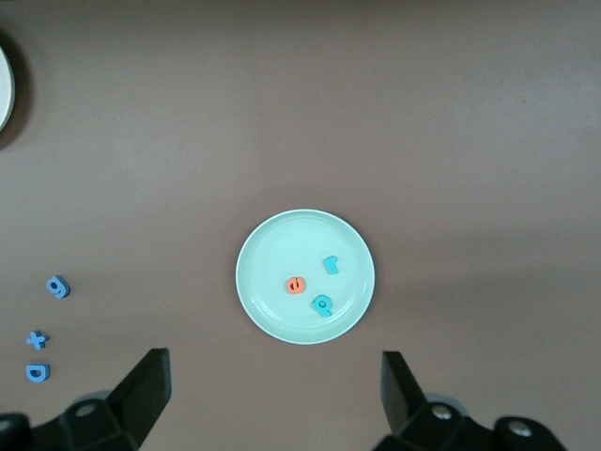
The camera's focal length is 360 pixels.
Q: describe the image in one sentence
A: A top-down view of a plain surface with a round plate holding small colored letter-like pieces, a few blue pieces off to the left, and two black gripper parts at the bottom edge.
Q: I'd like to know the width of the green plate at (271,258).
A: 19.9 centimeters.
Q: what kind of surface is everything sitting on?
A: A plain, smooth grayish-brown surface.
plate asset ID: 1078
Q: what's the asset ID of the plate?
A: 1078
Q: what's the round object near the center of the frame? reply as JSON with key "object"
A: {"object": "plate"}
